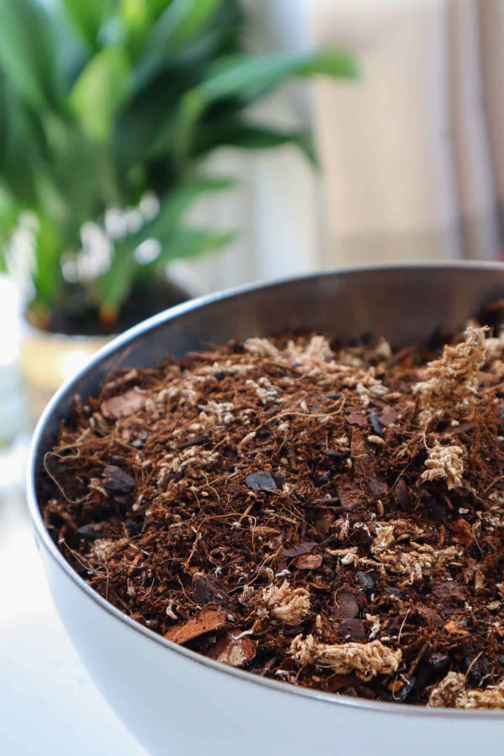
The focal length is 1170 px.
est. distance the plant leaf @ (254, 83) to the point at (51, 203):
19 cm.
distance the point at (64, 124) to the wood chip @ (197, 626):
55 cm.
depth reading for the wood chip @ (197, 626):
47 cm.
the plant leaf @ (254, 83) distance from viewpoint:
93 cm.
depth to the point at (48, 452):
52 cm.
sensor-to-point at (457, 185) distance:
106 cm.
the point at (48, 452) distance from the point at (457, 185):
64 cm.
